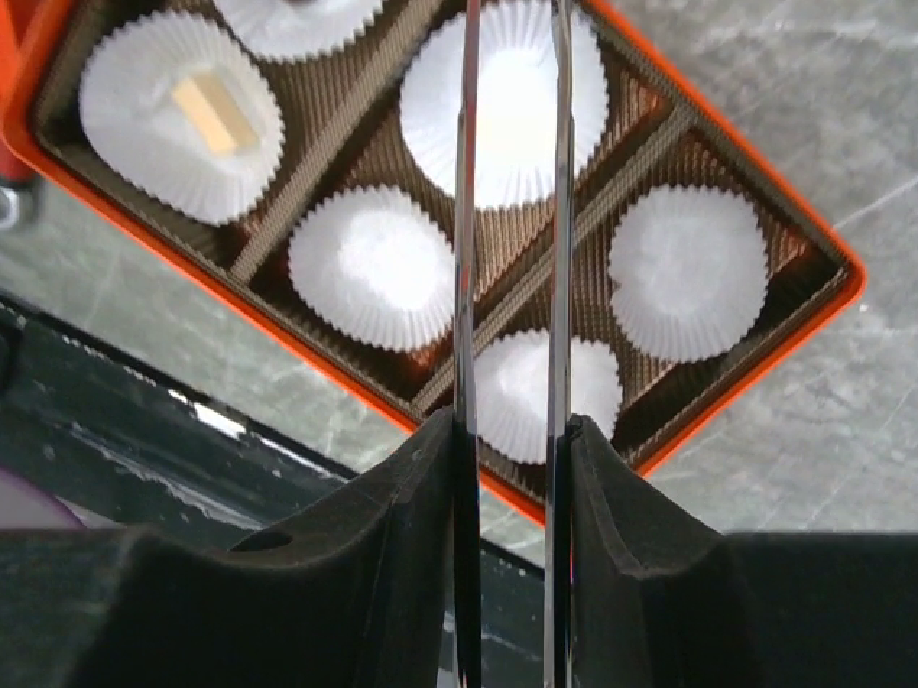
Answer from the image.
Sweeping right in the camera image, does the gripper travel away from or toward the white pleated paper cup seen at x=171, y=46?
away from

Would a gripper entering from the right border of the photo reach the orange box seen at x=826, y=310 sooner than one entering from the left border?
yes

